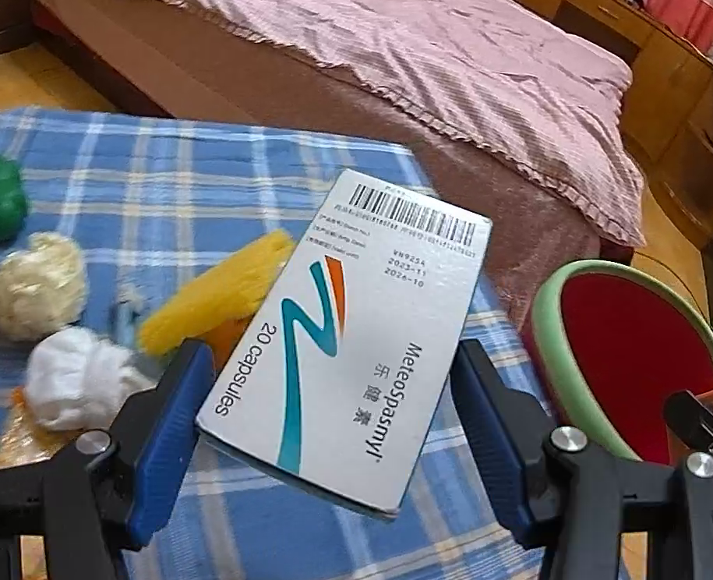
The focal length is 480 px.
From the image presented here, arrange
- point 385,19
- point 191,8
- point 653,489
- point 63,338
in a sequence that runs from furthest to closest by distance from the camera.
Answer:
1. point 385,19
2. point 191,8
3. point 63,338
4. point 653,489

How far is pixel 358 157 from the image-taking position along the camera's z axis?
17.84 inches

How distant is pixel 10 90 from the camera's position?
113.3cm

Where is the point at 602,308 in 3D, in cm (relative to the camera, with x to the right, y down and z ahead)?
(25.8, 2.6, 45.8)

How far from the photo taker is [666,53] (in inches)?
84.55

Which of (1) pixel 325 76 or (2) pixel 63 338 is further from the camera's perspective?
(1) pixel 325 76

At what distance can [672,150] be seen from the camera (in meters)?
2.177

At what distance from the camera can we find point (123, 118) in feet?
1.246

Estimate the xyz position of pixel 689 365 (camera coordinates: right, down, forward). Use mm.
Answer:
(353, 92, 418)

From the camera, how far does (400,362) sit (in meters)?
0.110

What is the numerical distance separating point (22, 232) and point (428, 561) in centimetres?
32.5

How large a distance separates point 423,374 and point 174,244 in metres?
0.252

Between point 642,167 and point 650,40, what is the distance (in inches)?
31.39

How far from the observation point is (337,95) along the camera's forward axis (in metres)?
0.831

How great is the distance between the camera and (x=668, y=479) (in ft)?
0.229

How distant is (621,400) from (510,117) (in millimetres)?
535

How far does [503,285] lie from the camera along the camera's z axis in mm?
853

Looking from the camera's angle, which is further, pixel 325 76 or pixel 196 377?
pixel 325 76

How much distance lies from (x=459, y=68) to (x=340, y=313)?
868 millimetres

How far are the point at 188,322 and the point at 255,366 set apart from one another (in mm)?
124

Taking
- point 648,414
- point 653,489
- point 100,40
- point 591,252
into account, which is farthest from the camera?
point 100,40

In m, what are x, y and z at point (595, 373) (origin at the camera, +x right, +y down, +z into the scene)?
(0.280, 0.106, 0.511)

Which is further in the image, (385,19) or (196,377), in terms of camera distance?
(385,19)
